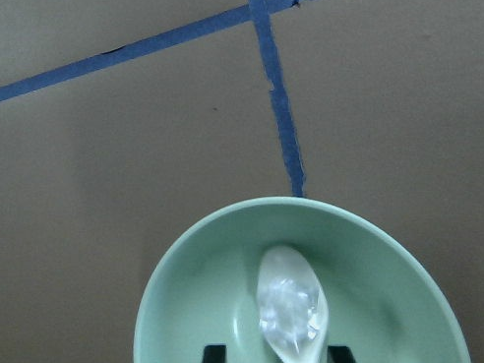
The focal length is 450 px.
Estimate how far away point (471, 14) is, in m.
0.222
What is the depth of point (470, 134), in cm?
21.8
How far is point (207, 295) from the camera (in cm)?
22.5
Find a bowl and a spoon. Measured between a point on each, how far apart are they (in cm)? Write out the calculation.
Bowl: at (392, 315), depth ≈ 20.3 cm
Spoon: at (289, 295), depth ≈ 22.2 cm
Gap in the image plane ≈ 4.4 cm
Depth gap = 22.2 - 20.3 = 1.9 cm
Straight-line distance = sqrt(gap in the image plane^2 + depth gap^2) = sqrt(4.4^2 + 1.9^2) = 4.8 cm
